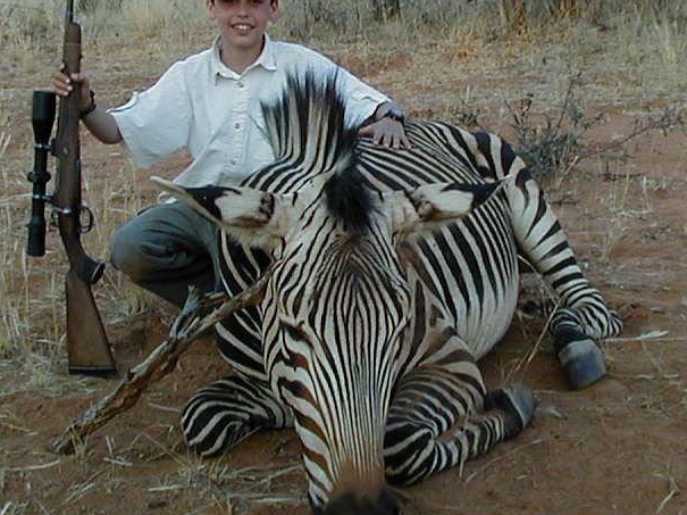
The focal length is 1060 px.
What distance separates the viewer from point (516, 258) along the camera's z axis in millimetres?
4281

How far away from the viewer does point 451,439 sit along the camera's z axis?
3.09 metres

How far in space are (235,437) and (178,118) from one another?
1.37 m

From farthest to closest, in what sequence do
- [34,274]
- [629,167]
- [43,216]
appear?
[629,167] → [34,274] → [43,216]

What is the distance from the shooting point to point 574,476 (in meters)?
3.06

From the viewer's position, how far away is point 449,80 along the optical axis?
896cm

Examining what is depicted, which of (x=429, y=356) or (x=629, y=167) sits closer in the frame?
(x=429, y=356)

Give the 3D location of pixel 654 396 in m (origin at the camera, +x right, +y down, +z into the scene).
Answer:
(1.04, 0.46, 3.52)

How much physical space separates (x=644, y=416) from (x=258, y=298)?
4.37 ft

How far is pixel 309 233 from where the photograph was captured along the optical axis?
282 centimetres

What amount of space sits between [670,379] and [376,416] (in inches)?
57.9

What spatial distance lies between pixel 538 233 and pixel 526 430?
49.7 inches

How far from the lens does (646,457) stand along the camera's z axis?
3134mm

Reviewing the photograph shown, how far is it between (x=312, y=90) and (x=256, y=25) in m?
0.77

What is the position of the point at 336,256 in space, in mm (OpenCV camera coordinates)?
(-16, -5, 2734)

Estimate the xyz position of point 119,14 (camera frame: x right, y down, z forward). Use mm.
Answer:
(-2882, -3140, 13584)

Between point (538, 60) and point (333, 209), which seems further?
point (538, 60)

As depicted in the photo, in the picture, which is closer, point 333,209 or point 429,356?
point 333,209

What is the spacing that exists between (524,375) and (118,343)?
5.22 feet

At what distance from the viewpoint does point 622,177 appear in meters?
6.06

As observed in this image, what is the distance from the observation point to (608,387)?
3.62 m

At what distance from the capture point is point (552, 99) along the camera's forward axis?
8.11 m

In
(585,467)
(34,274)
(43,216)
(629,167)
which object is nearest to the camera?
(585,467)
